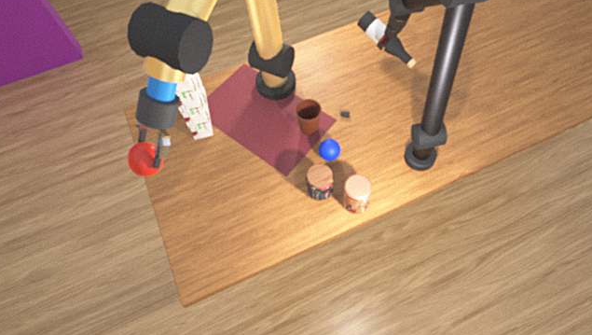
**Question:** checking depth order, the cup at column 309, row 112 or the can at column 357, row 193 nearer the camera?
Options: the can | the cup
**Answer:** the can

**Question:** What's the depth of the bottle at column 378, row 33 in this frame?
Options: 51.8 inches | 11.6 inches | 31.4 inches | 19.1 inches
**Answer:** 51.8 inches

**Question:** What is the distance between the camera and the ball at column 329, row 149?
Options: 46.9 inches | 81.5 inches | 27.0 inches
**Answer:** 46.9 inches

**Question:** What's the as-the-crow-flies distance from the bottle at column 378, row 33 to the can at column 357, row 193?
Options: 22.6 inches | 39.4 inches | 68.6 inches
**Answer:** 22.6 inches

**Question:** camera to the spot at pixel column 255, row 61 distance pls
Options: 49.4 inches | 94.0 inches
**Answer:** 49.4 inches

